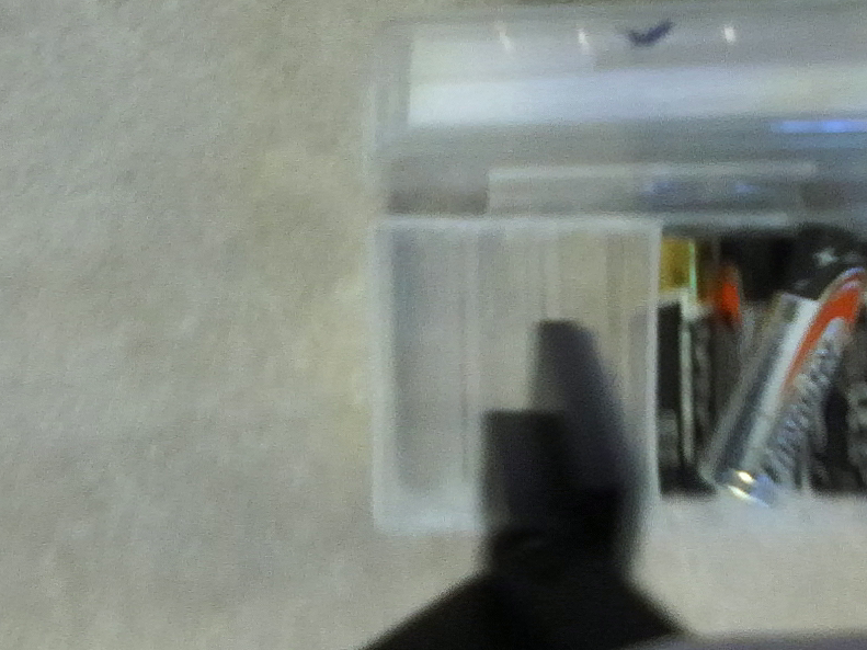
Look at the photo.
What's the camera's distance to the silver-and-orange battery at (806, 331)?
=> It's roughly 20 cm from the lens.
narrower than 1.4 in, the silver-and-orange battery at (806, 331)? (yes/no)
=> yes
